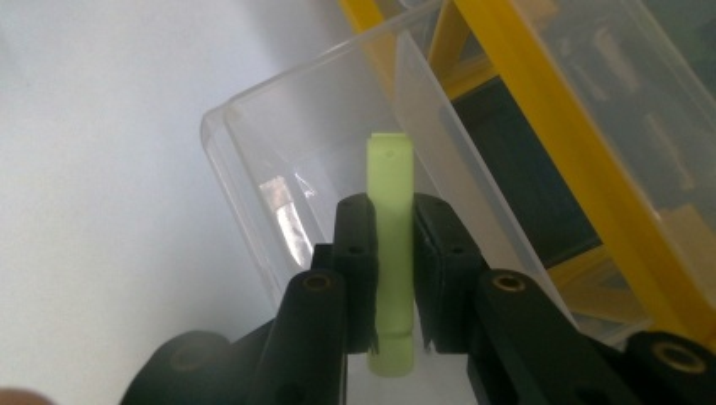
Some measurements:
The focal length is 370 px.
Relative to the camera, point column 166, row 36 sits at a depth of 24 cm.
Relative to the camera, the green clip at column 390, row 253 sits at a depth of 9 cm.
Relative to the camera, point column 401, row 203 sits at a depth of 9 cm.
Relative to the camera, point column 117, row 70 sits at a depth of 24 cm.
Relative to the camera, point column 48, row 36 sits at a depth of 25 cm.
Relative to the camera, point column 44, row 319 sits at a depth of 22 cm.
